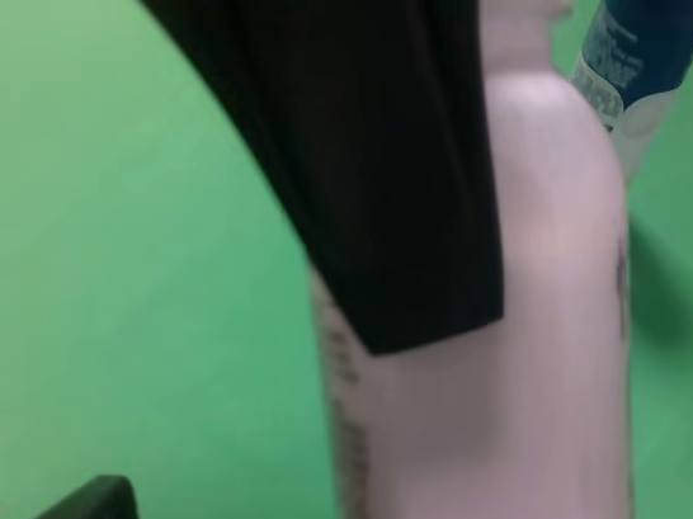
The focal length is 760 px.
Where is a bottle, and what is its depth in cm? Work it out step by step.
Location: (641, 43)
Endpoints: (584, 46), (675, 90)
Size in the image = sqrt((675 - 584)**2 + (90 - 46)**2) = 101 px
Actual size ~ 4.2 cm
Distance from the camera = focal length * actual size / size in the image = 760 * 4.2 / 101 = 31.6 cm
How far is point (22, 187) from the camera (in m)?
0.39
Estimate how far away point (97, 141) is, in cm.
41.0
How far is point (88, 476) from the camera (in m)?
0.32
